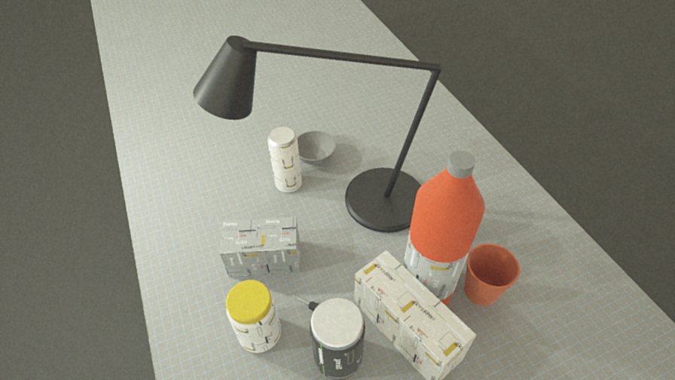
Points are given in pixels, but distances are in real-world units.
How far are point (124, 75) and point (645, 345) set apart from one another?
1246 mm

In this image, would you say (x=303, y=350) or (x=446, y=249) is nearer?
(x=446, y=249)

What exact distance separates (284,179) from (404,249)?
0.261 m

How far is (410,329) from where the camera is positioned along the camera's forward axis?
0.615m

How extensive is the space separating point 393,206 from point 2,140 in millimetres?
2076

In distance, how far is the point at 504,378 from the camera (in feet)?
2.177

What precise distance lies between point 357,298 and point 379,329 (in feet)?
0.196

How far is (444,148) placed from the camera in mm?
974

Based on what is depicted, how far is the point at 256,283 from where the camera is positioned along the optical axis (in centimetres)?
64.2

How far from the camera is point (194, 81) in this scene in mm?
1143

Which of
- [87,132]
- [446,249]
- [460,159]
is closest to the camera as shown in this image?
[460,159]

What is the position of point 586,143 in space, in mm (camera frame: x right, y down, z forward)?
(1117, -208, 2020)

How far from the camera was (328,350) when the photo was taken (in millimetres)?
585

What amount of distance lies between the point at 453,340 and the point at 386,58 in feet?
1.301

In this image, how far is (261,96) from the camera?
1100mm

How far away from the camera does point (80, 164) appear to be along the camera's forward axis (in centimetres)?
197.4

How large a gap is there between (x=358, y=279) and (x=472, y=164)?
25.9 cm

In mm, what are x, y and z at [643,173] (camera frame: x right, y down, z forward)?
(1292, -68, 1899)

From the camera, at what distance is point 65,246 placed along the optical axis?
1697 millimetres

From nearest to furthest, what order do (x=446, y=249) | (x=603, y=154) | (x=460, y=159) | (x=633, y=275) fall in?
(x=460, y=159) → (x=446, y=249) → (x=633, y=275) → (x=603, y=154)

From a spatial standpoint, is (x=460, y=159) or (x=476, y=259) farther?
(x=476, y=259)

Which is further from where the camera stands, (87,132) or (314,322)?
(87,132)

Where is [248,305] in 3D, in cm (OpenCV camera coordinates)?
(-12.3, 15.9, 61.9)
